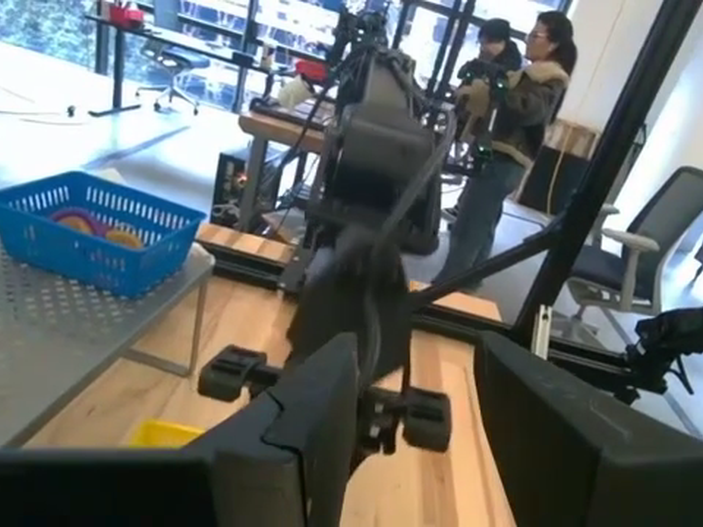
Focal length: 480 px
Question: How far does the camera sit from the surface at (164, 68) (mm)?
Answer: 4625 millimetres

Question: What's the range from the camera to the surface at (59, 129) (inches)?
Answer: 144.8 inches

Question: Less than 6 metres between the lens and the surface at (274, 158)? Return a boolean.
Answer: true

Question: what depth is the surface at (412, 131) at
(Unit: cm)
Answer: 31.7 centimetres

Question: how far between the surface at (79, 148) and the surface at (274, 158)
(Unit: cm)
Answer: 170.9 centimetres

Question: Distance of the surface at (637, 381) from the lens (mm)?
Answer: 818 millimetres

